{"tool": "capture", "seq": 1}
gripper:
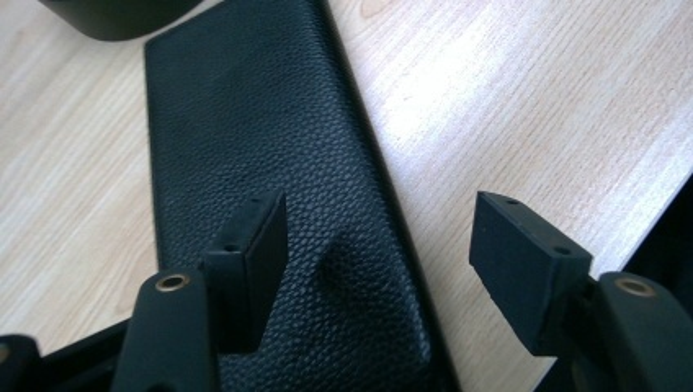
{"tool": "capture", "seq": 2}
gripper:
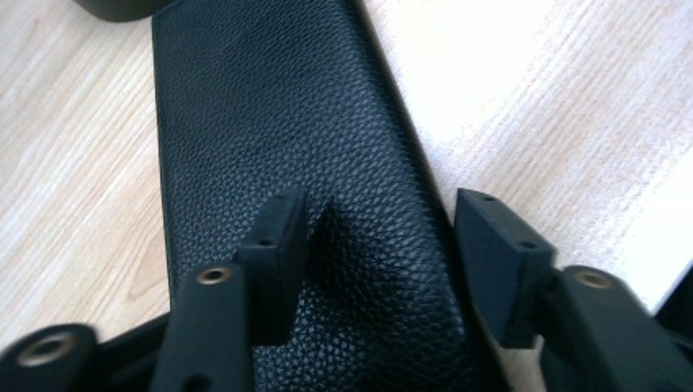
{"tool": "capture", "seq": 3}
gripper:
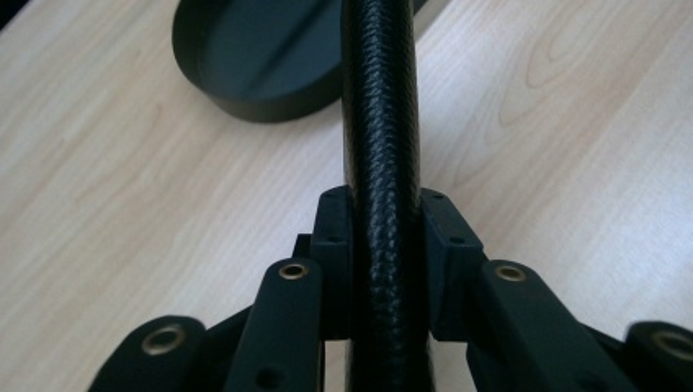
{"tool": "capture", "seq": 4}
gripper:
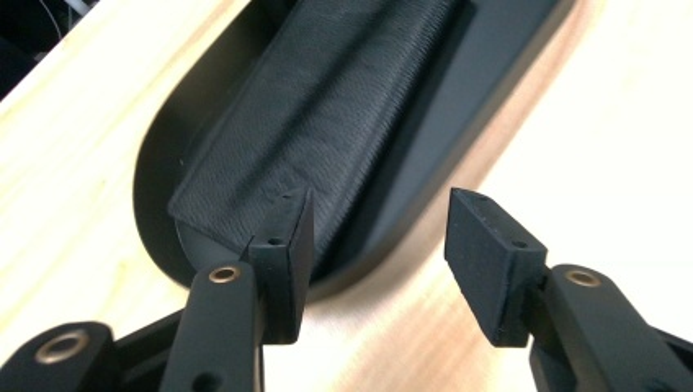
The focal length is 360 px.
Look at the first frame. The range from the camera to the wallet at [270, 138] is 0.142 m.
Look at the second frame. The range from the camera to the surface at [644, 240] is 0.095 m.
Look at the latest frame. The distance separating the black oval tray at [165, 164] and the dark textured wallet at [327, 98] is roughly 0.099 m.
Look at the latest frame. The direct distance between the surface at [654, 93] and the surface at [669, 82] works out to 0.008 m.
